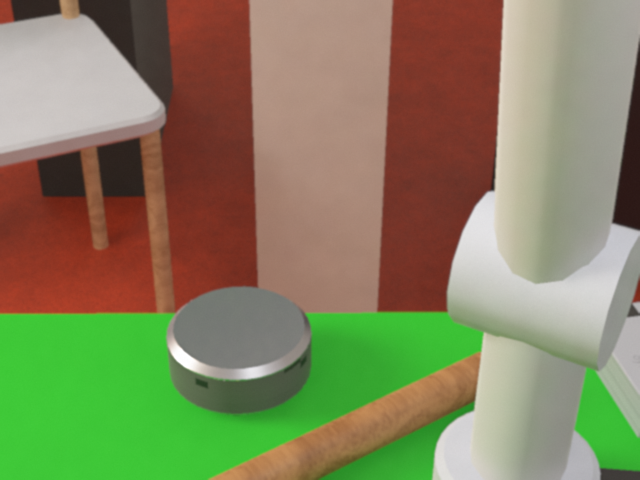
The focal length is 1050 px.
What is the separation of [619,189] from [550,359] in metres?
1.495

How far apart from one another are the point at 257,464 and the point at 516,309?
171 millimetres

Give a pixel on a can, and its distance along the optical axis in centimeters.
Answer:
(239, 350), 59.9 centimeters

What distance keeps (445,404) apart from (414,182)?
1632 millimetres

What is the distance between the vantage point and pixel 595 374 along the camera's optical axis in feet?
2.092

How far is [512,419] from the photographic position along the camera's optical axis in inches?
19.19

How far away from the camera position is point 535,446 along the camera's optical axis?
1.620ft

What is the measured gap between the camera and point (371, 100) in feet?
4.987

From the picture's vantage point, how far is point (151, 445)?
0.585 meters

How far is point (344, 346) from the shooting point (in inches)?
25.88

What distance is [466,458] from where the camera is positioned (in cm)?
53.0

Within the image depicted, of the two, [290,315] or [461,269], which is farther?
[290,315]

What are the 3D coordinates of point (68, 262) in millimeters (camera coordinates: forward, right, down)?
(1953, -467, 42)

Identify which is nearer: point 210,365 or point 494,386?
point 494,386

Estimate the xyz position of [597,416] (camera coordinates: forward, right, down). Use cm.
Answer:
(60.7, 16.0, 10.2)

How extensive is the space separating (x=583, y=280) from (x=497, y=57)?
237.3 cm

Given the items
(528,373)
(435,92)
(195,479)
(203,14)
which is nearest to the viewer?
(528,373)

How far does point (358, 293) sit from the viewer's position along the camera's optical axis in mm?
1715
